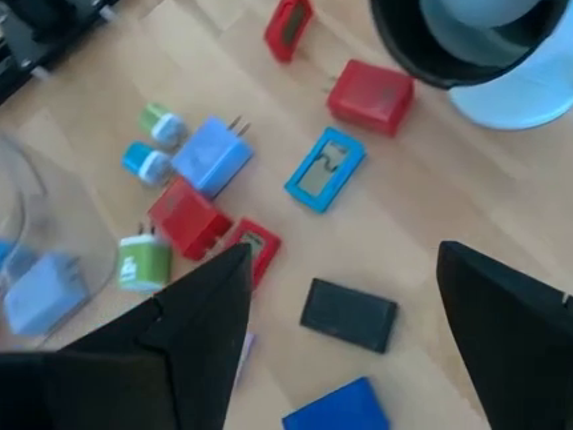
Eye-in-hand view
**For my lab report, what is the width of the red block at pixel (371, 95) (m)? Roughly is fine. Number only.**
0.06

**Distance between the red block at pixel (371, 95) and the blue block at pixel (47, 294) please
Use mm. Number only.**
314

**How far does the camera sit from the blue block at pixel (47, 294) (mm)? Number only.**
359

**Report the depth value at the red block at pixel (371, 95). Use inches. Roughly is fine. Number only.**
13

